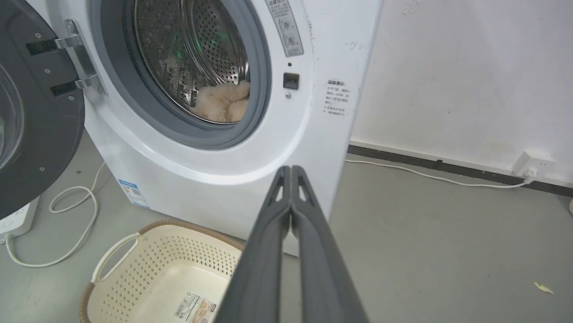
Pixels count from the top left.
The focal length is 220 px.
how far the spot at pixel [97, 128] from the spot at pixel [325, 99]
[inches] 21.1 inches
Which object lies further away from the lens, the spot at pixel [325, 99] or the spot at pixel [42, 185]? The spot at pixel [42, 185]
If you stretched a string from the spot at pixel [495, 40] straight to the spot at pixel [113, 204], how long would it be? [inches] 50.8 inches
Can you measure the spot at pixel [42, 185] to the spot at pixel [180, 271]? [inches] 14.0 inches
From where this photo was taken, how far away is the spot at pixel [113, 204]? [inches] 28.8 inches
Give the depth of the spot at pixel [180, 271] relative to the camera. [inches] 22.2 inches
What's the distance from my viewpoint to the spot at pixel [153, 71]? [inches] 19.5 inches
